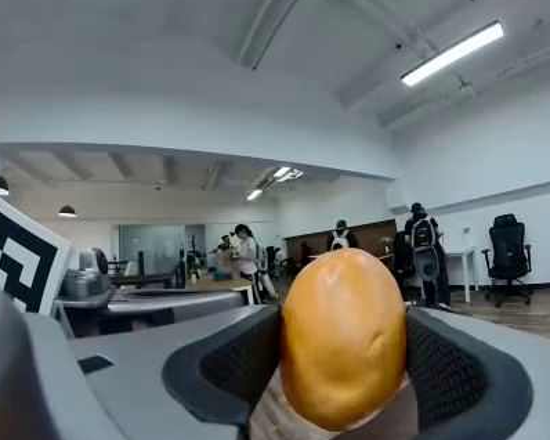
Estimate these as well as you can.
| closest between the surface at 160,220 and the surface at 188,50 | the surface at 188,50 |
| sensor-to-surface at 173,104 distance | 2.06m |
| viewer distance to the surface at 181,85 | 2.10m |
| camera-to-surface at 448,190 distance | 2.58m |
